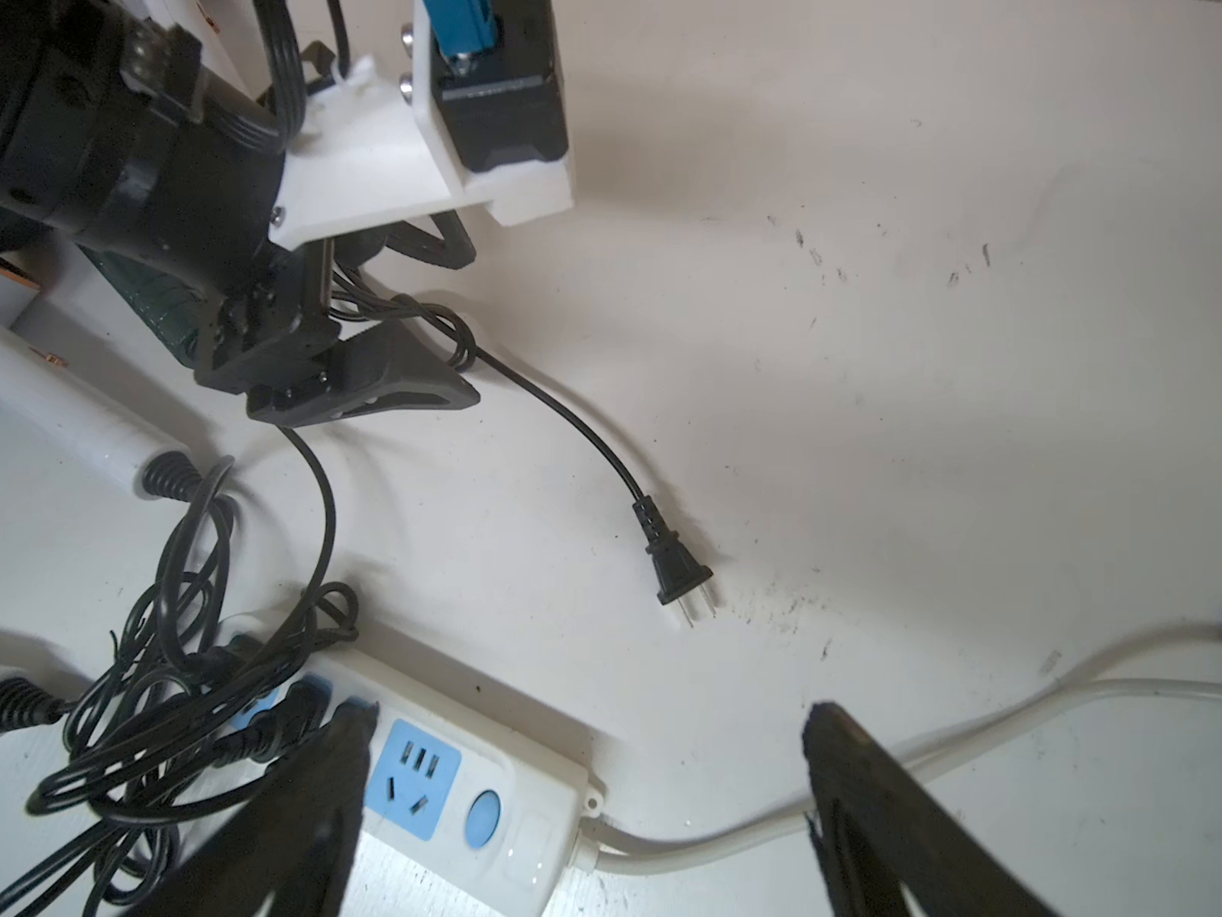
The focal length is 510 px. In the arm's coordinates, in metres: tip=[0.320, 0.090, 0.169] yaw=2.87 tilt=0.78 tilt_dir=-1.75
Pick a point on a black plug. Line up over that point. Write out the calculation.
Black plug: at (681, 571)
Going straight down, the gripper lands at: (607, 674)
Error right in the picture ~ 0.036 m
Error up in the picture ~ 0.044 m
Picture right, in the arm's axes = (cos(yaw), sin(yaw)) = (cos(2.87), sin(2.87)) = (-0.963, 0.268)
Picture up, in the arm's axes = (-sin(yaw), cos(yaw)) = (-0.268, -0.963)
Move = error right * picture right + error up * picture up = 0.036 * (-0.963, 0.268) + 0.044 * (-0.268, -0.963) = (-0.046, -0.033) m
Goal = tip + move = (0.320, 0.090) + (-0.046, -0.033) = (0.274, 0.057) m
Distance to move = sqrt((-0.046)**2 + (-0.033)**2) = 0.057 m
Lined up before the move (within 0.02 m)? 0.057 >= 0.02, so no
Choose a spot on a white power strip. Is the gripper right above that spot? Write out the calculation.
White power strip: at (477, 800)
Going straight down, the gripper lands at: (607, 674)
Error right in the picture ~ -0.053 m
Error up in the picture ~ -0.044 m
Picture right, in the arm's axes = (cos(yaw), sin(yaw)) = (cos(2.87), sin(2.87)) = (-0.963, 0.268)
Picture up, in the arm's axes = (-sin(yaw), cos(yaw)) = (-0.268, -0.963)
Move = error right * picture right + error up * picture up = -0.053 * (-0.963, 0.268) + (-0.044) * (-0.268, -0.963) = (0.063, 0.028) m
Goal = tip + move = (0.320, 0.090) + (0.063, 0.028) = (0.383, 0.118) m
Distance to move = sqrt(0.063**2 + 0.028**2) = 0.069 m
Lined up (within 0.02 m)? 0.069 >= 0.02, so no
